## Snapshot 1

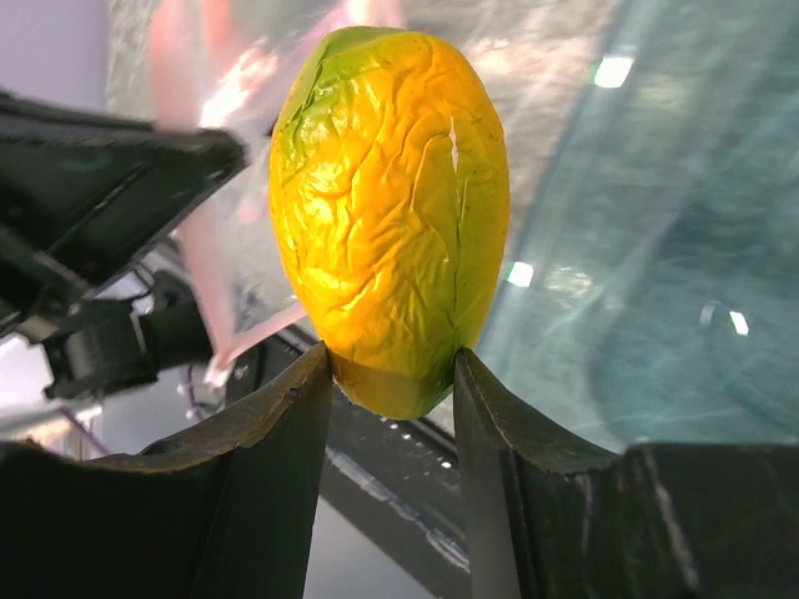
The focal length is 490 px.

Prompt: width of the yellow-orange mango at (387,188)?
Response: 5.9 centimetres

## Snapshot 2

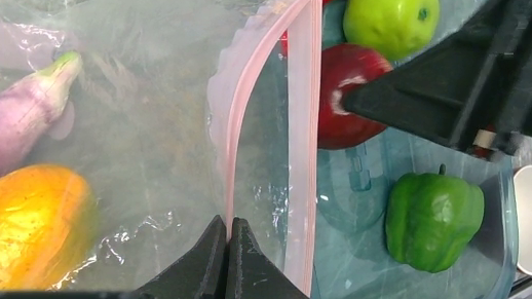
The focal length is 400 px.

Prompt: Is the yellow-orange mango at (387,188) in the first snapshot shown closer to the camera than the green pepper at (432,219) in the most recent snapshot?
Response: Yep

